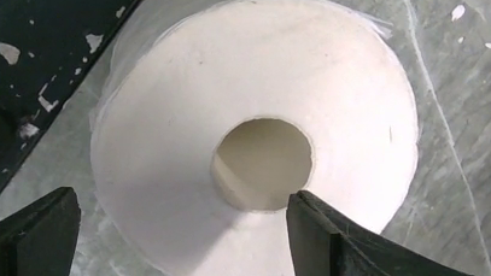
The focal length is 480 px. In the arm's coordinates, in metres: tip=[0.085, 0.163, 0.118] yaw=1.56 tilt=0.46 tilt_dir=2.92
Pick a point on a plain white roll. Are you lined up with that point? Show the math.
Plain white roll: at (231, 52)
Spot straight below the gripper: (188, 178)
Offset right in the picture ~ 0.013 m
Offset up in the picture ~ 0.042 m
Picture right, in the arm's axes = (cos(yaw), sin(yaw)) = (cos(1.56), sin(1.56)) = (0.011, 1.000)
Picture up, in the arm's axes = (-sin(yaw), cos(yaw)) = (-1.000, 0.011)
Move = offset right * picture right + offset up * picture up = 0.013 * (0.011, 1.000) + 0.042 * (-1.000, 0.011) = (-0.042, 0.013) m
New position = tip + move = (0.085, 0.163) + (-0.042, 0.013) = (0.043, 0.176) m
Distance to move = sqrt((-0.042)**2 + 0.013**2) = 0.044 m
Lined up (within 0.02 m)? 0.044 >= 0.02, so no
